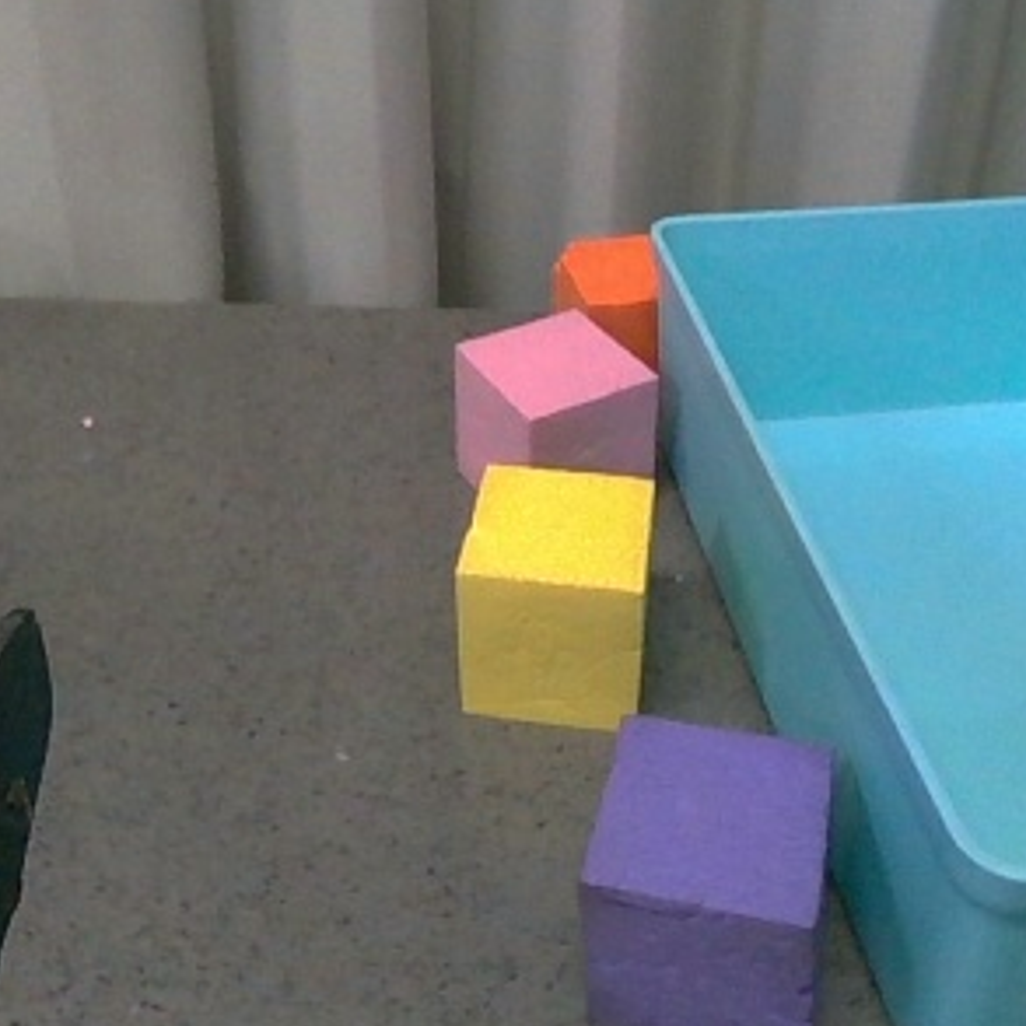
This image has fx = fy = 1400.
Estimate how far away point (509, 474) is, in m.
0.476
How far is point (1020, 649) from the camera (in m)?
0.494
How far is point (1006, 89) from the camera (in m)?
0.714
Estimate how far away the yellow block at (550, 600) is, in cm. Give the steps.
Real span ≈ 8.2 cm
Edge pixels: (542, 718), (559, 470)
Span in the image = √((559 - 542)² + (718 - 470)²) = 249 px
Distance from the camera = focal length × real span / span in the image = 1400 × 8.2 / 249 = 46.1 cm
